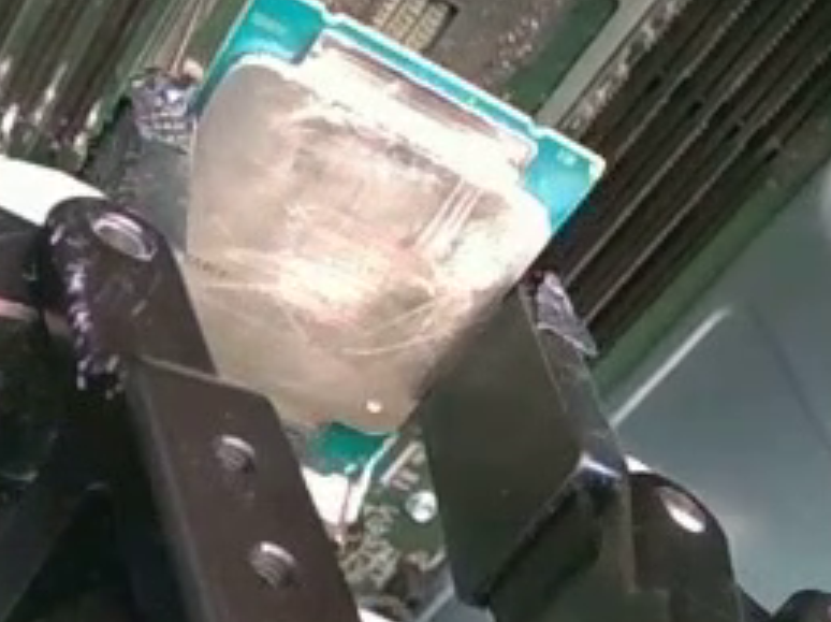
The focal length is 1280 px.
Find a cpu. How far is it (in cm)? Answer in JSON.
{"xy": [368, 191], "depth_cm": 14.2}
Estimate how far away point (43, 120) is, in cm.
25.4
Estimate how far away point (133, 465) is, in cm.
8.5
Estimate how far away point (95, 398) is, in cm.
9.4
